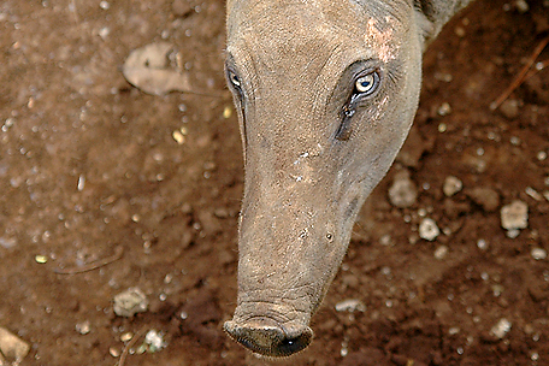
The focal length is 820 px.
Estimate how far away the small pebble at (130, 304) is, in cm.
417.6
